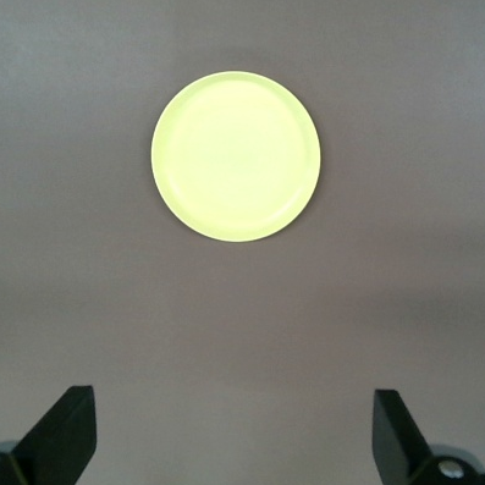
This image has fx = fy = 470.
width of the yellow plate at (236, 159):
183 millimetres
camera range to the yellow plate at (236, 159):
524 millimetres
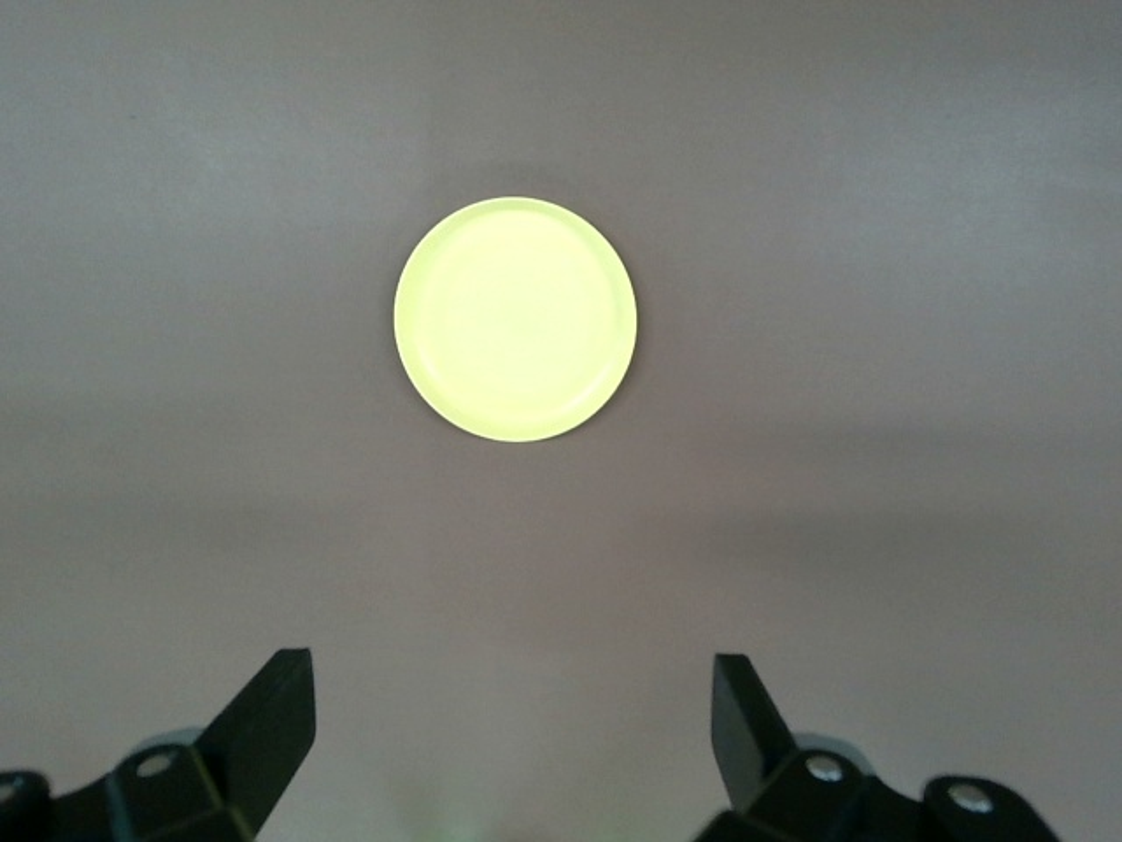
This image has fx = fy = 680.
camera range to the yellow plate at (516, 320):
523 millimetres
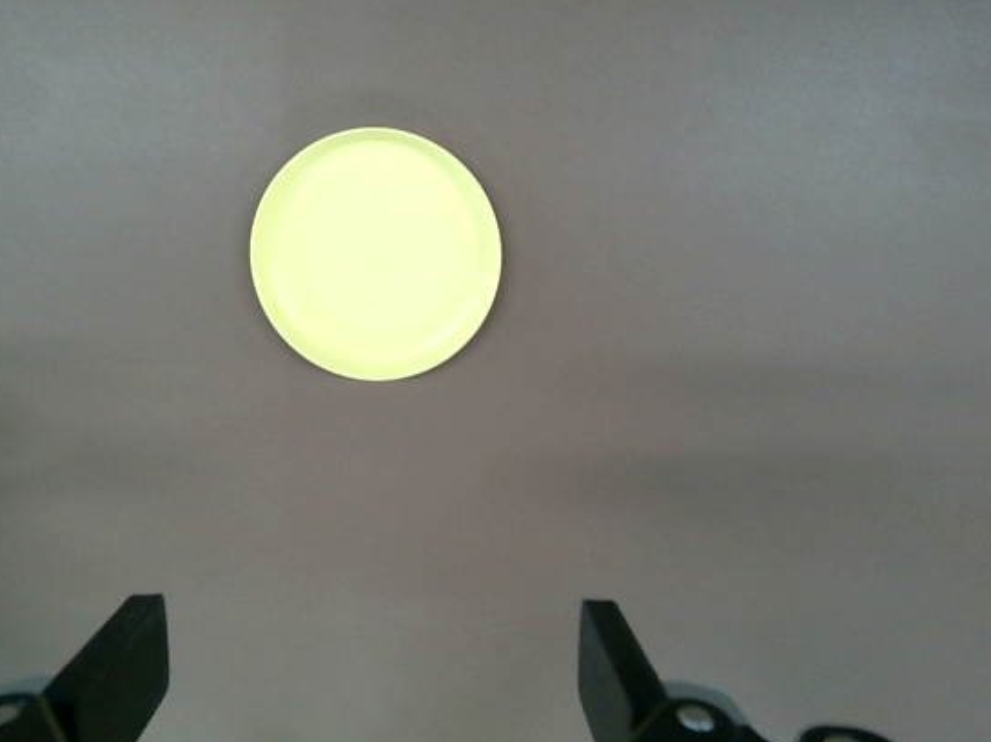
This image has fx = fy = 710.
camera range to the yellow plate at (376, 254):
523 millimetres
